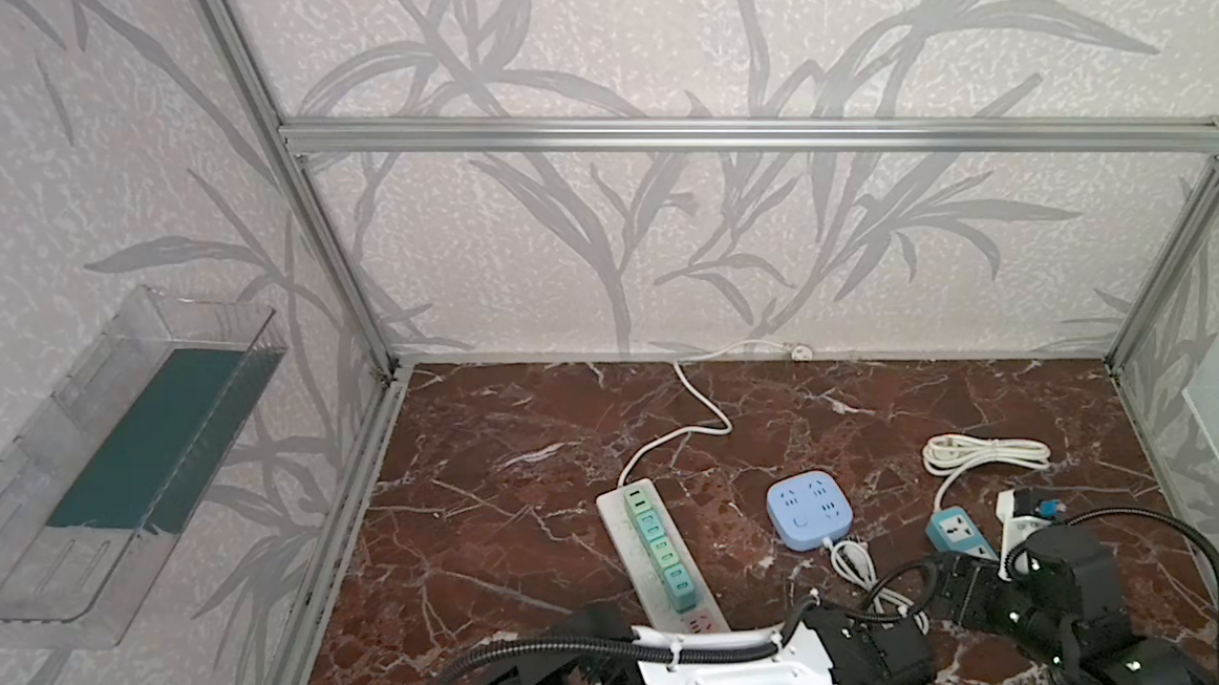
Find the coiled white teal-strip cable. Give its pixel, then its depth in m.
(947, 454), 1.099 m
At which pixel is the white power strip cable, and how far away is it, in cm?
(688, 433), 114.6 cm
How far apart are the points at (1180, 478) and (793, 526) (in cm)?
60.7
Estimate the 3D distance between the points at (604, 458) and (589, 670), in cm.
61.7
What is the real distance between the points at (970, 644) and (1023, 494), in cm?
27.4
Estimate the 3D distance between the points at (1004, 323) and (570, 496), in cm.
74.6
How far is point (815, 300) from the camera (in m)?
1.216
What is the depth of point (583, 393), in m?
1.216
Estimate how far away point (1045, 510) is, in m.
0.734
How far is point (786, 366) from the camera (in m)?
1.251
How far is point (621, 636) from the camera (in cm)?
50.5
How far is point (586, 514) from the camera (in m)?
1.061
